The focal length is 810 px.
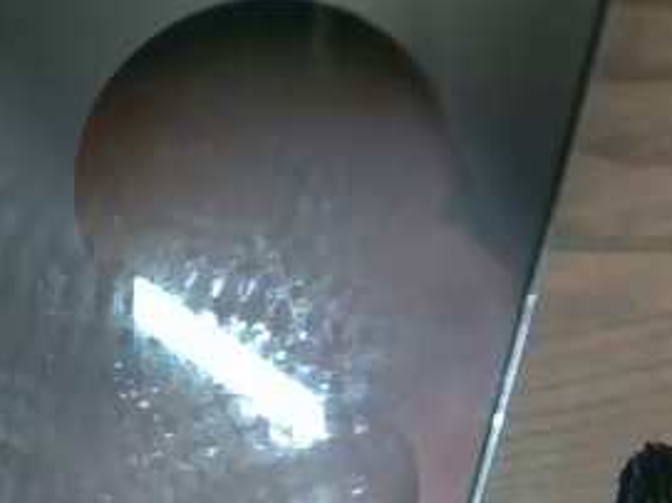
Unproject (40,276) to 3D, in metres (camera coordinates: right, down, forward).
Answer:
(-0.037, 0.003, 0.098)

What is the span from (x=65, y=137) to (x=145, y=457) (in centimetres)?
5.0

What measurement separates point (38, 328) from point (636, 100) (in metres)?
0.09

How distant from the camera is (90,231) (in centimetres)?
9.6

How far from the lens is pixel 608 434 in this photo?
0.15 m

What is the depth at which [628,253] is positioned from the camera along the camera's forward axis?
0.13 metres

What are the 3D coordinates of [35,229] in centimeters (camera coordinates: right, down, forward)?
(-3.7, -0.3, 9.4)

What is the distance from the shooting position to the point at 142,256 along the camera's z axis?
0.325 feet

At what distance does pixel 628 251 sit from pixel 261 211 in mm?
62

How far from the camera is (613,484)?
15.7cm

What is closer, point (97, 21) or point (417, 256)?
point (97, 21)

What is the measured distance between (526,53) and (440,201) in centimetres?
2.2

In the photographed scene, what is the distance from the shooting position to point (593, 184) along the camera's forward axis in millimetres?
123

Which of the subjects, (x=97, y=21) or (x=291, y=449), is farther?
(x=291, y=449)

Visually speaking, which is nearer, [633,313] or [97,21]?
[97,21]

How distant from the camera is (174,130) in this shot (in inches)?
3.62

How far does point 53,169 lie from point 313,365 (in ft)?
0.15

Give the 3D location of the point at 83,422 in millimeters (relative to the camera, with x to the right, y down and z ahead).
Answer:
(-35, 24, 110)

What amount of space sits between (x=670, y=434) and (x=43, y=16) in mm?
130

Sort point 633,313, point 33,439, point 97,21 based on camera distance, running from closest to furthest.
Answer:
point 97,21, point 33,439, point 633,313

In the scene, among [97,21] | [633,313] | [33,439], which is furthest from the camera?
[633,313]

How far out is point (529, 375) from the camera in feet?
0.45

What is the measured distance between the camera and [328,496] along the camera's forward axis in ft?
0.42
